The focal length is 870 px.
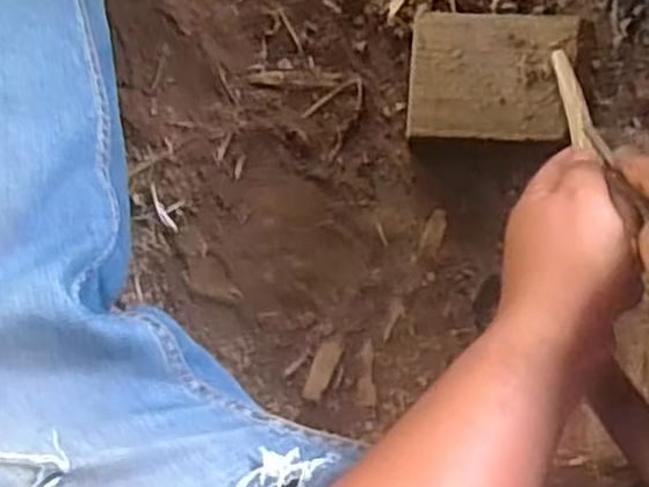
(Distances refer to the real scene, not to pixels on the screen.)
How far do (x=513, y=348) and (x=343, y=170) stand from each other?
0.908 ft

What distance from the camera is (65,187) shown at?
1.385ft

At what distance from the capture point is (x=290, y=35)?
25.54 inches

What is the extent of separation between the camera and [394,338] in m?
0.648

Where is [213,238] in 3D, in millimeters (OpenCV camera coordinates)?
(-83, -3, 645)

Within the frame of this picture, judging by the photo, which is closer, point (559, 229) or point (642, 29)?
point (559, 229)

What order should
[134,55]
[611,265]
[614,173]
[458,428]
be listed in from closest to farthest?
[458,428]
[611,265]
[614,173]
[134,55]

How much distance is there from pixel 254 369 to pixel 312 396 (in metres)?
0.048

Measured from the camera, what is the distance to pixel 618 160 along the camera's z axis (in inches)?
18.97

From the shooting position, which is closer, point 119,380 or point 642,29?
point 119,380

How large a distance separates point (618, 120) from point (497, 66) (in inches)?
4.57

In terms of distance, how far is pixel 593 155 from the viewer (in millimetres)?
502

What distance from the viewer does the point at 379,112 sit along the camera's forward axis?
655 millimetres

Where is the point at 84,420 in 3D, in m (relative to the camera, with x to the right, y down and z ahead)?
(-0.107, 0.079, 0.382)

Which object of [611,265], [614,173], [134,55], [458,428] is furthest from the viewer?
[134,55]

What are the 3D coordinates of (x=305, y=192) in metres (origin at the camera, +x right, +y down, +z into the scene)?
(-0.014, -0.038, 0.656)

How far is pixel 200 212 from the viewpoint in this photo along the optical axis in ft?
2.113

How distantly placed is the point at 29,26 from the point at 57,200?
0.103m

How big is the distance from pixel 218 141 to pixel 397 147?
0.432ft

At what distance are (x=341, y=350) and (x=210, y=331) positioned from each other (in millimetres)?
99

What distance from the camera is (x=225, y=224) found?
648 millimetres

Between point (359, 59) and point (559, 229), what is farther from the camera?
point (359, 59)

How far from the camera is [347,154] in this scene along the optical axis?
654 mm
